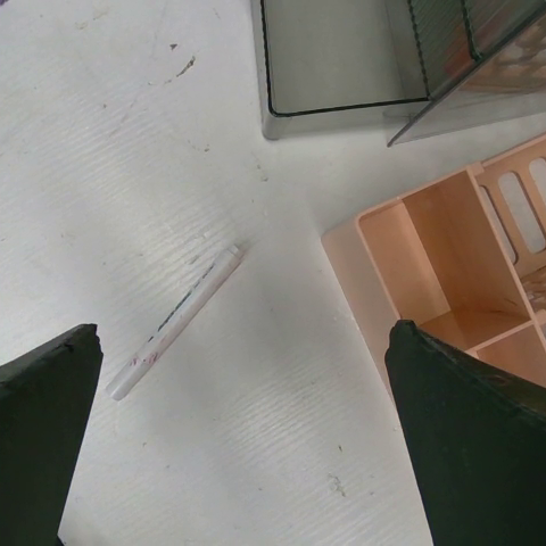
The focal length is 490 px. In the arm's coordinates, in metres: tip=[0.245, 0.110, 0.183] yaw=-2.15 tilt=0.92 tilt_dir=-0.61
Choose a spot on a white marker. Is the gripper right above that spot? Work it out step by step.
White marker: at (224, 264)
Spot straight below the gripper: (235, 315)
Error right in the picture ≈ -0.006 m
Error up in the picture ≈ 0.033 m
Picture right, in the arm's axes = (cos(yaw), sin(yaw)) = (cos(-2.15), sin(-2.15)) = (-0.547, -0.837)
Picture up, in the arm's axes = (-sin(yaw), cos(yaw)) = (0.837, -0.547)
Move = error right · picture right + error up · picture up = -0.006 · (-0.547, -0.837) + 0.033 · (0.837, -0.547) = (0.031, -0.013) m
New position = tip + move = (0.245, 0.110) + (0.031, -0.013) = (0.276, 0.097) m
Length of the move = √(0.031² + (-0.013)²) = 0.034 m
Lined up (within 0.02 m)? 0.034 ≥ 0.02, so no
